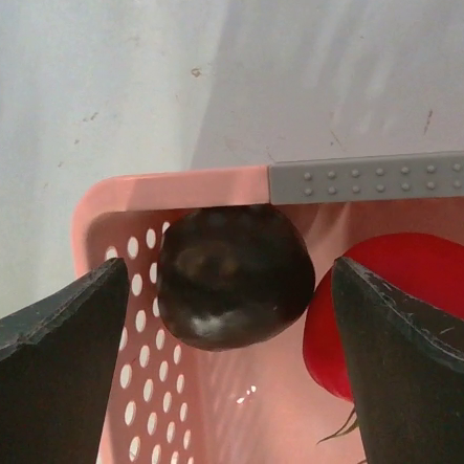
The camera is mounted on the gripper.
quick check: the red fruit left or right of the tool tip
Return JSON.
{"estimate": "right"}
how far the pink basket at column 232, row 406 from gripper fingers
Measure in cm. Roughly is fine. Return JSON.
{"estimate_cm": 12}
Please report the distance between the lens and the red fruit. Measure in cm. Roughly is fine. Return JSON.
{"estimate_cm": 14}
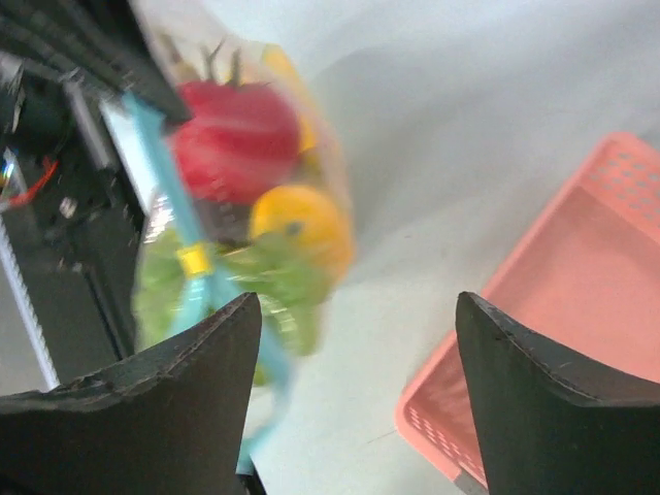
quick check: the pink plastic basket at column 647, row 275 left or right of the tool tip
Return JSON.
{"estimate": "right"}
Please report the distance between the lens and the pink plastic basket. Measure in cm. Roughly is fine. Return JSON.
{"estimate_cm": 41}
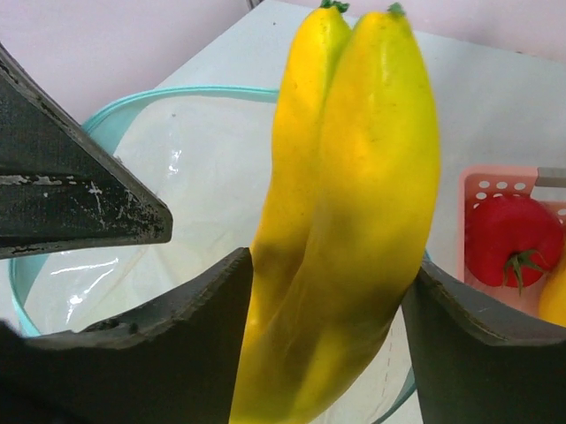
quick check: the pink basket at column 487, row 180 left or right of the tool tip
Return JSON.
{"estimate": "right"}
Please report the distance between the lens and the yellow banana at column 302, row 364. Measure in cm. Roughly is fine. Return JSON.
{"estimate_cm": 13}
